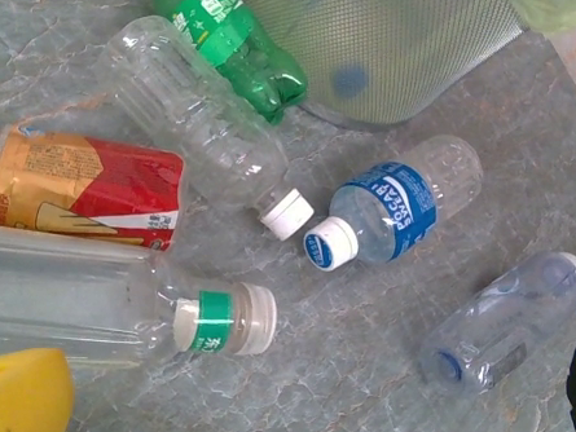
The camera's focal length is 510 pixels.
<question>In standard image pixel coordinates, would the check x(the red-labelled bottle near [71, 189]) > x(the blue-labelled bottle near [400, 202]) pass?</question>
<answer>no</answer>
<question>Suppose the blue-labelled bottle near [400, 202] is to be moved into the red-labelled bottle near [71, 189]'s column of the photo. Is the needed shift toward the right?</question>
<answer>no</answer>
